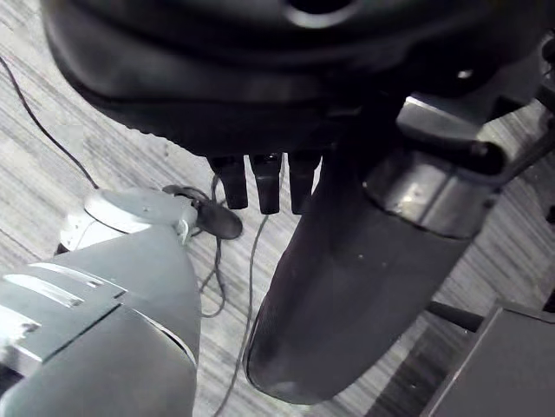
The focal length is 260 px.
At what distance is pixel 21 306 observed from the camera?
113 millimetres

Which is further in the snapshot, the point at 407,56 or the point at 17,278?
the point at 17,278

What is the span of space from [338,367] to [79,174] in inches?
28.06

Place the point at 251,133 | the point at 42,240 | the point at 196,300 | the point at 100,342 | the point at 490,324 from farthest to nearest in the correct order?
the point at 42,240, the point at 490,324, the point at 196,300, the point at 100,342, the point at 251,133

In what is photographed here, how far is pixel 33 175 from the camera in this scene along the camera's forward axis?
1.857ft

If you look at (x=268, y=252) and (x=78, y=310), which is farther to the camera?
(x=268, y=252)

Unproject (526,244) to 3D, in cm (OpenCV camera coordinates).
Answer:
(78.2, 8.4, 86.6)

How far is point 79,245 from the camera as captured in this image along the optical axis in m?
0.280

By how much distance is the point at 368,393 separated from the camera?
29.36 inches

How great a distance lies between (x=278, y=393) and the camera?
106 mm

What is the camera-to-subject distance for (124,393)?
0.365 feet

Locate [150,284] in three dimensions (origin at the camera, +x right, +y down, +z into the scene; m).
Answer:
(-0.096, 0.045, 0.180)

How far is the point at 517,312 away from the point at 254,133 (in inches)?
23.96

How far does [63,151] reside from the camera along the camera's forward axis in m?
0.572

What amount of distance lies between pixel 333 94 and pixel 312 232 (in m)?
0.032

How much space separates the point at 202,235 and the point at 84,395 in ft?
1.827

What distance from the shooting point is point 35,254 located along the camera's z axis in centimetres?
56.9

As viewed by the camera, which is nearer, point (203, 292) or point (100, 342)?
point (100, 342)

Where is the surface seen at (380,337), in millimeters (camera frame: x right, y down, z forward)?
(23, 31, 69)

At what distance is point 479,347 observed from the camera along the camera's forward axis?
1.565 ft

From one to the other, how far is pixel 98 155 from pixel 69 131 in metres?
0.073

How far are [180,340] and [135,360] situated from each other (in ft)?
0.112

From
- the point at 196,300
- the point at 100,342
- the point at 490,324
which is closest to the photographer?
the point at 100,342
